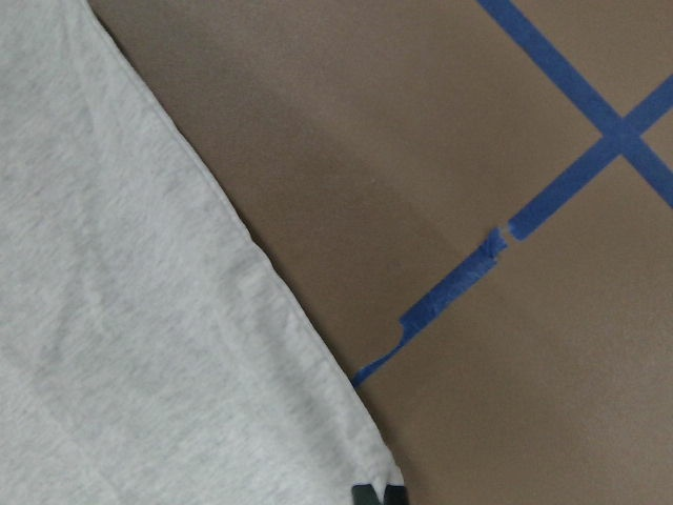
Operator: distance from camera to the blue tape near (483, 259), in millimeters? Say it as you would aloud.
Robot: Two hundred four millimetres.
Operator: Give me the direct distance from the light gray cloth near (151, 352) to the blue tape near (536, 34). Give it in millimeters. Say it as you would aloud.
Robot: Two hundred fourteen millimetres.
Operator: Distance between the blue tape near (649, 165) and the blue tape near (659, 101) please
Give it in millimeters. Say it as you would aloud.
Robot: Twenty-seven millimetres.
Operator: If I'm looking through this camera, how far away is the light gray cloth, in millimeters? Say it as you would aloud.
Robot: Two hundred fourteen millimetres.
